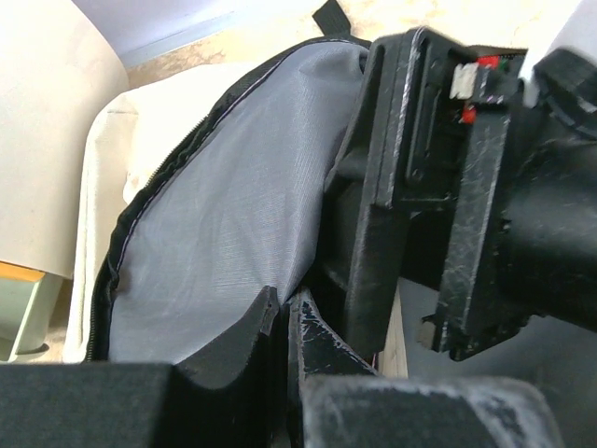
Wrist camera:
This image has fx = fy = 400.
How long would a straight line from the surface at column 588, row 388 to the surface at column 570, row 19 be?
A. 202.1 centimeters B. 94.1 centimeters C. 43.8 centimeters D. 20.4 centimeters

D

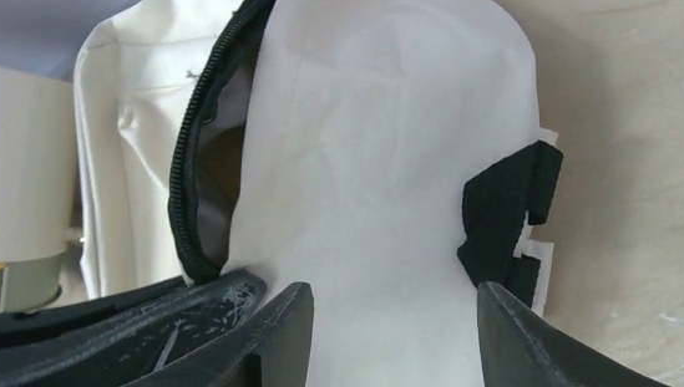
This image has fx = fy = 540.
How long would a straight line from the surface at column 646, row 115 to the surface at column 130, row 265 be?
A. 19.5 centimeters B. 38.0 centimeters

B

